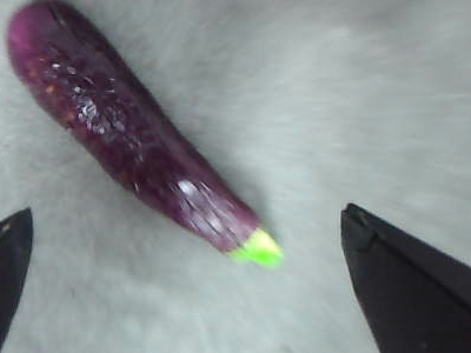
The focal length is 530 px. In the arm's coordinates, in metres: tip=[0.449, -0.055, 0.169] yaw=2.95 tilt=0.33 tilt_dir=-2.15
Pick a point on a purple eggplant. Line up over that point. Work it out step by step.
Purple eggplant: pixel (126, 138)
Where the gripper would land: (157, 162)
Gap right in the image ≈ -0.014 m
Gap up in the image ≈ 0.010 m
Image right, in the arm's axes = (cos(yaw), sin(yaw)) = (cos(2.95), sin(2.95)) = (-0.982, 0.190)
Image up, in the arm's axes = (-sin(yaw), cos(yaw)) = (-0.190, -0.982)
Move = gap right × image right + gap up × image up = -0.014 × (-0.982, 0.190) + 0.010 × (-0.190, -0.982) = (0.012, -0.012) m
Target = tip + move = (0.449, -0.055) + (0.012, -0.012) = (0.461, -0.067) m
Length of the move = √(0.012² + (-0.012)²) = 0.017 m
Lined up to begin with (within 0.02 m)? 0.017 < 0.02, so yes
